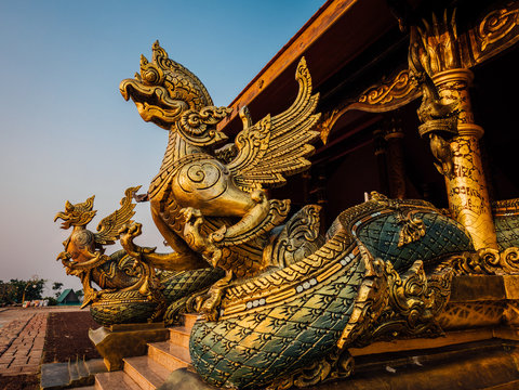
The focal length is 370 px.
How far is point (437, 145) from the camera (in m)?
3.405
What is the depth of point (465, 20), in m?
3.789
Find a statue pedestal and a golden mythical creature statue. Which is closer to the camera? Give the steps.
Statue pedestal: pixel (125, 341), depth ~ 431.8 cm
Golden mythical creature statue: pixel (215, 177), depth ~ 252.4 cm
Depths: 252.4 < 431.8
Answer: golden mythical creature statue
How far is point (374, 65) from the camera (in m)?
5.268
